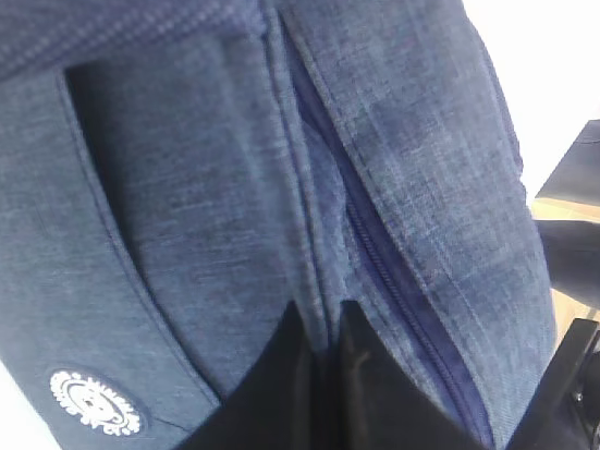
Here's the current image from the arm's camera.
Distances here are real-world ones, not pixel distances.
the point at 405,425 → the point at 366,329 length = 2.9 centimeters
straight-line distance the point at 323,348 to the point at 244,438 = 3.0 centimeters
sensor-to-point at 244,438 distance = 7.0 centimeters
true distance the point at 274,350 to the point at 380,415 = 2.5 centimeters
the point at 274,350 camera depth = 9.5 centimeters
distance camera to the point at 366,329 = 10.2 centimeters
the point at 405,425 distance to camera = 7.3 centimeters
